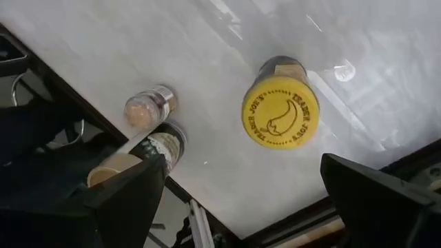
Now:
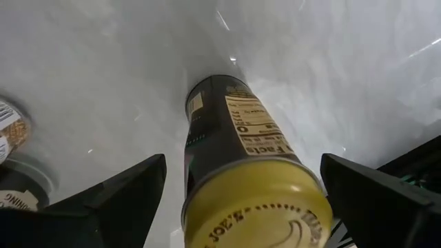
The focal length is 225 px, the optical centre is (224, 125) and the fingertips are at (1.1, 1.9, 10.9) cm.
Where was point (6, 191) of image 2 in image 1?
[168, 132]
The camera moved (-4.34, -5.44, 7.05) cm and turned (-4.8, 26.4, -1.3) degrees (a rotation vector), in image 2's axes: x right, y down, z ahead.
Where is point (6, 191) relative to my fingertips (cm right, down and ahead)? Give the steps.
Same point in image 1: (168, 132)
Lens distortion: small
With the camera's turn undone = (168, 132) rotated by (4.8, -26.4, 1.3) degrees = (32, 109)
Shift in y = 109 - 191 = -82 px
Pixels from centre = 109 - 125 = -16 px
Depth = (focal length * move down - pixels from centre * move ahead) / shift = (225 * (-5.44) - (-16) * 7.05) / (-82) = (-1224 - (-112.8)) / (-82) = -1111.2 / (-82) = 13.6 cm
Right of the camera ~ -13.4 cm
Down from the camera ~ 4.0 cm
Offset = (right, down, depth) - fingertips = (-13.4, 4.0, 13.6) - (1.1, 1.9, 10.9) = (-14.5, 2.1, 2.7) cm
Is that point where the fingertips would close? no
